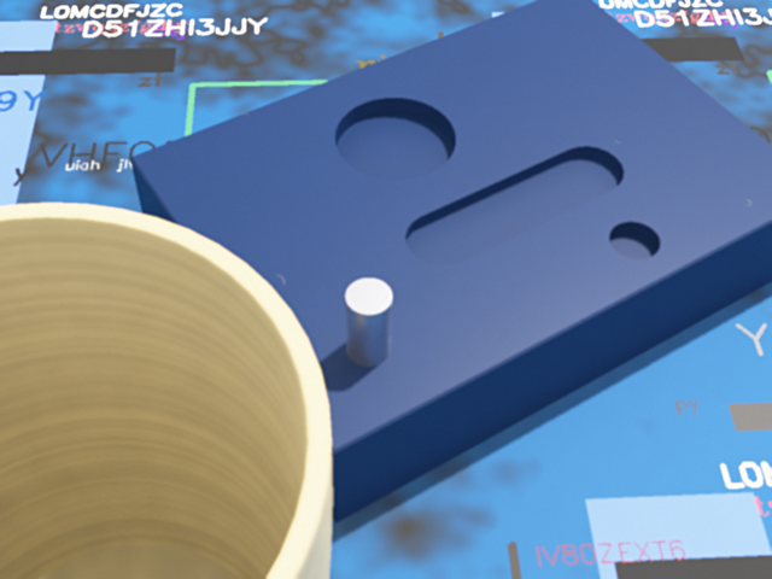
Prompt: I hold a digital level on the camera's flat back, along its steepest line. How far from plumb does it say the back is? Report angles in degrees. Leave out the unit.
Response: 50

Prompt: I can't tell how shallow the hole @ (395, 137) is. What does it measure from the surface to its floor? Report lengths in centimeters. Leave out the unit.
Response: 0.5

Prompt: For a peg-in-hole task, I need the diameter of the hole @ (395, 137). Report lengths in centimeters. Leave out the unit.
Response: 2.9

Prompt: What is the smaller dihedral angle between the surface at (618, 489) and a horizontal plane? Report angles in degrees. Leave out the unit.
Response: 0

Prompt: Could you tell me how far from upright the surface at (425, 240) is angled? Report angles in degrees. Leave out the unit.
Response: 90

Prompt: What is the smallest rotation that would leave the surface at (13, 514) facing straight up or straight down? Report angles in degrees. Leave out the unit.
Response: 84

